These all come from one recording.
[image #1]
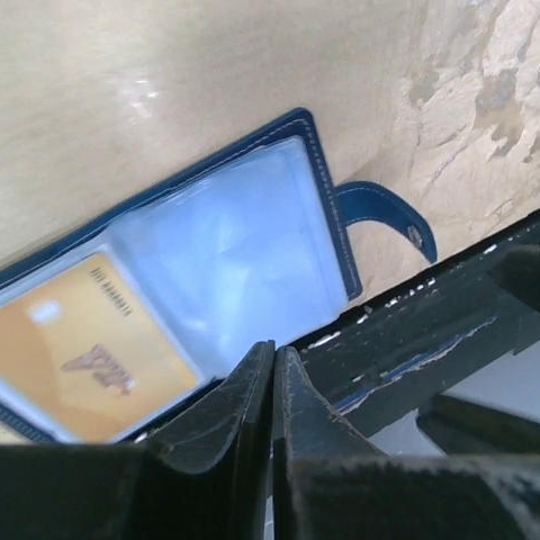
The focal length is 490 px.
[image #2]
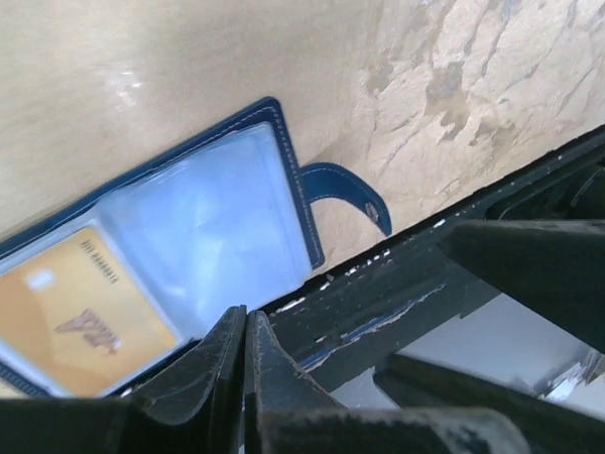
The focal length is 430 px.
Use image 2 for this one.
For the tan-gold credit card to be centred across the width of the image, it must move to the right.
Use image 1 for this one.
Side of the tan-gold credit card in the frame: left.
